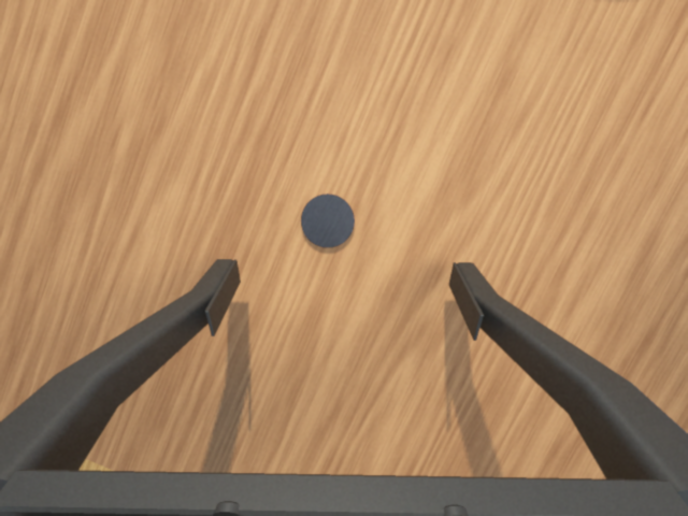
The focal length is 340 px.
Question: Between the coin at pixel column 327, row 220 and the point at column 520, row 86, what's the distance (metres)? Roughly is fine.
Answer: Estimated: 0.09 metres.

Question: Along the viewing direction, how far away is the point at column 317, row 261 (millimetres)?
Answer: It's roughly 140 millimetres from the lens.

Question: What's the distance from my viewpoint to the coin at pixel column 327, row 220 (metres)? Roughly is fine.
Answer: About 0.14 metres.

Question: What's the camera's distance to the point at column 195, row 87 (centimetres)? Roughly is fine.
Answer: 13 centimetres or so.

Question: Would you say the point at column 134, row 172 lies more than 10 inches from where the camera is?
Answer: no

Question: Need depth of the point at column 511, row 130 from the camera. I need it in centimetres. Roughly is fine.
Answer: Looks like 13 centimetres.

